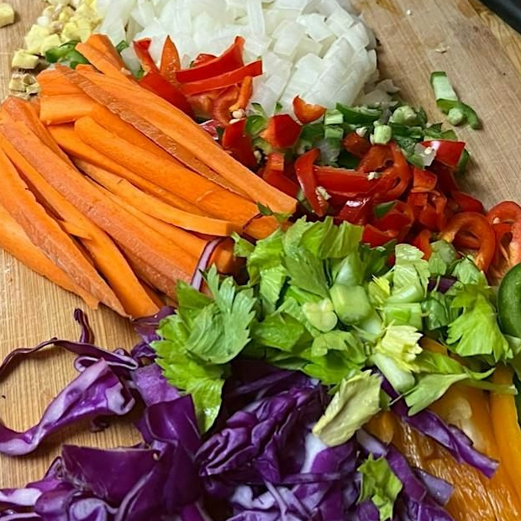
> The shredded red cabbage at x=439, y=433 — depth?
Estimated at 0.500 m.
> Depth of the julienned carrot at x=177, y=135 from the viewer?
Its depth is about 0.573 m.
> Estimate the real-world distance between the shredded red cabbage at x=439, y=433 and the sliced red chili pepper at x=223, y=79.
approx 0.183 m
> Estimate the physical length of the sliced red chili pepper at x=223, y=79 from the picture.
Roughly 0.036 m.
